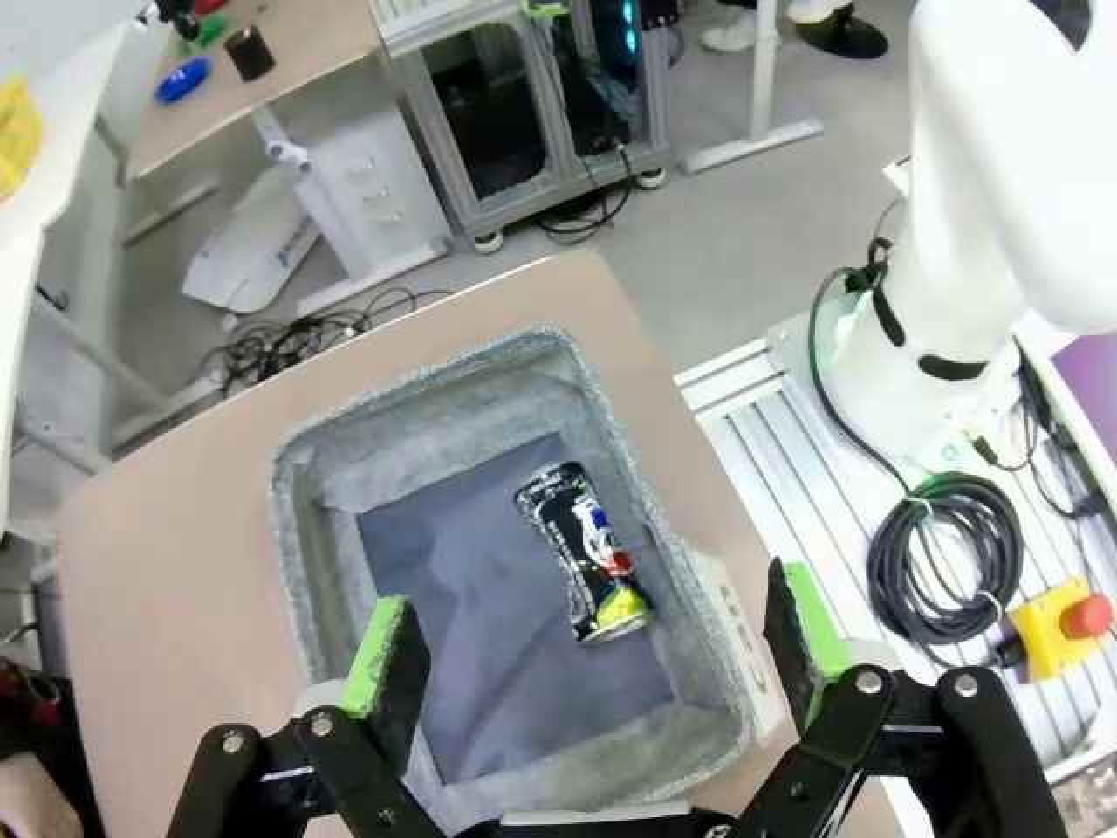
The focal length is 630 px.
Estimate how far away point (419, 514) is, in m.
0.44
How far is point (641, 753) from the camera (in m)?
0.35
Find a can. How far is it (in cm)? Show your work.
Location: (583, 552)
Edge pixels: (541, 472), (622, 635)
Apparent size = sqrt((622 - 541)^2 + (635 - 472)^2) = 182 px
Actual size: about 11.1 cm
Distance = focal length * actual size / apparent size = 630 * 11.1 / 182 = 38.4 cm
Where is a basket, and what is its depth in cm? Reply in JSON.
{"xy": [437, 393], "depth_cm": 42.0}
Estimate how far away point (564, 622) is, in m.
0.40
